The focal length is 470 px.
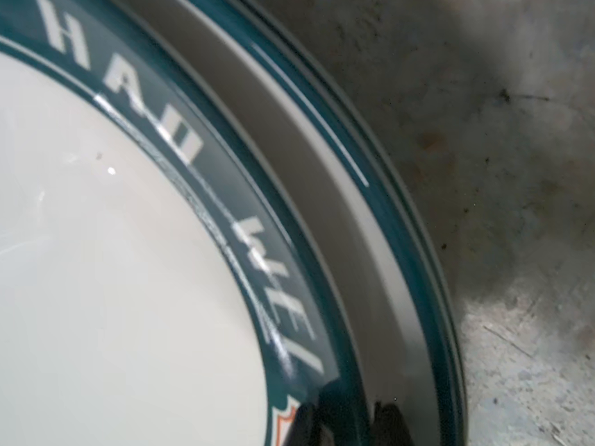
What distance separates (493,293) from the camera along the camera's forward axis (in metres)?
0.106

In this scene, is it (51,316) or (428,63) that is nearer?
(428,63)

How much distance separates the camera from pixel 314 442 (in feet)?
0.280

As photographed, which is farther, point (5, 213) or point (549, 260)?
point (5, 213)

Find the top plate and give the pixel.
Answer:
[4,256]

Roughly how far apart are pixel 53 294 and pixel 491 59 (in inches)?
4.55

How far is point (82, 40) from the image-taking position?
7.0cm

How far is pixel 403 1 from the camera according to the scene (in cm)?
8.7

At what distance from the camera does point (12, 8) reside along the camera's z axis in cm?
7.4

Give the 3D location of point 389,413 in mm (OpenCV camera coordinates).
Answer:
(18, 33, 92)

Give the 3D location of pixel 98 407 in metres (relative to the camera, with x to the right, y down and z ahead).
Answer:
(-0.053, 0.046, 0.140)

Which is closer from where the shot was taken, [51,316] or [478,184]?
[478,184]

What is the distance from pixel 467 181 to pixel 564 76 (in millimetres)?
27

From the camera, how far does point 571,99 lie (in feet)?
0.275

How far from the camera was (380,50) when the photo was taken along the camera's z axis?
92 mm

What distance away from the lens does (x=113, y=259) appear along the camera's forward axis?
11.5cm

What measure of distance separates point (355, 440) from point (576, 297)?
57 millimetres
